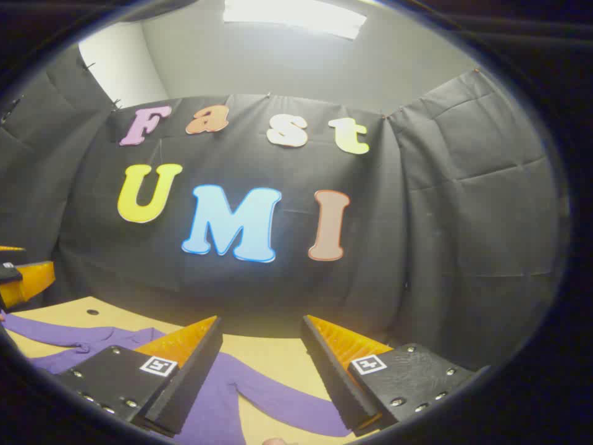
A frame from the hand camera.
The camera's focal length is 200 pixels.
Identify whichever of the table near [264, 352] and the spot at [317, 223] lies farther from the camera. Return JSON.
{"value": "spot at [317, 223]"}
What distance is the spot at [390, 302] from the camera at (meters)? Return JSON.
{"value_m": 0.716}
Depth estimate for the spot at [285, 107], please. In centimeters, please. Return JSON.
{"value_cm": 93.7}
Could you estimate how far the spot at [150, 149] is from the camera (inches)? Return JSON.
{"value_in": 28.6}
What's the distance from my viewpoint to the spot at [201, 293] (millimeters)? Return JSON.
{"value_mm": 626}
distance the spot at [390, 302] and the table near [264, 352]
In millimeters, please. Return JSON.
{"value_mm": 551}
